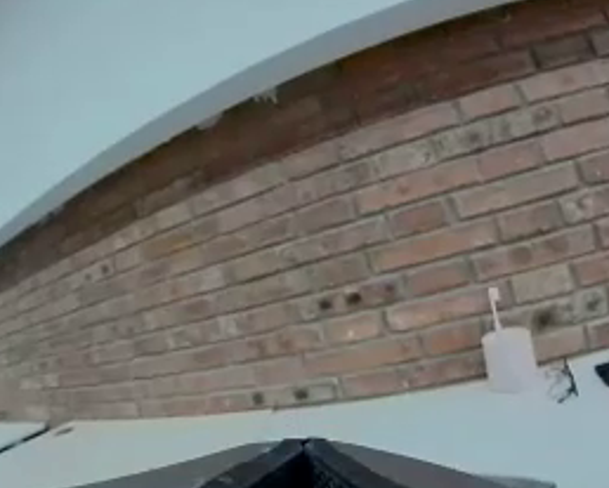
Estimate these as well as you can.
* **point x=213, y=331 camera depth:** 79.8 centimeters
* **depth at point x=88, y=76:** 76.1 centimeters
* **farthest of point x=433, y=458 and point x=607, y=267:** Point x=607, y=267
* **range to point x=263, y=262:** 75.3 centimeters
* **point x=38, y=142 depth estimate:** 83.4 centimeters
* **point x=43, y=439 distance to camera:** 84.0 centimeters
